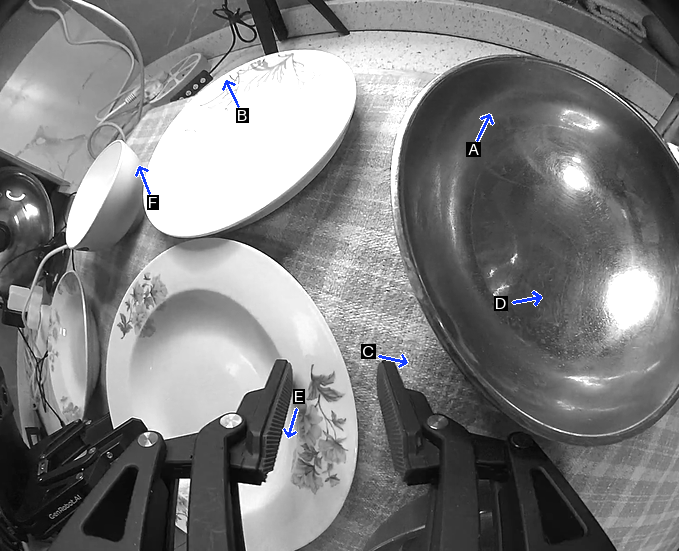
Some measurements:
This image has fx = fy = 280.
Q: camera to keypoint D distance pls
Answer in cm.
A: approx. 9.9 cm
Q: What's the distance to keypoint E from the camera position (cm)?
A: approx. 13.0 cm
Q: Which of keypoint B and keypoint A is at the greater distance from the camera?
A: keypoint B
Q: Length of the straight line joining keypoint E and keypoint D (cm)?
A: approx. 13.9 cm
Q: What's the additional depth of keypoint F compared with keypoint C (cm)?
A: approx. 6.6 cm
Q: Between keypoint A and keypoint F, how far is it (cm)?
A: approx. 26.4 cm
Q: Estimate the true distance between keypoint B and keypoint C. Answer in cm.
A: approx. 27.7 cm
